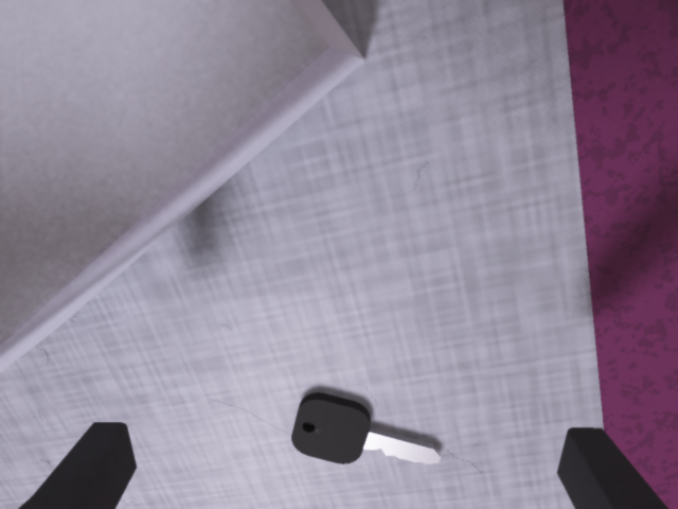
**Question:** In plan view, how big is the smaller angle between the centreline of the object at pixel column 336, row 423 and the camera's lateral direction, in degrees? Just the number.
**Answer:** 13

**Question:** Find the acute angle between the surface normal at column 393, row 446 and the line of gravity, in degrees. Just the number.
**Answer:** 0

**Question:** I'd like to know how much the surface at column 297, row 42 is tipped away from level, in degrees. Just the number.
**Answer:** 0

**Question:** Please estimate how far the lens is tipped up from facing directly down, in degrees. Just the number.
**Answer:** 22

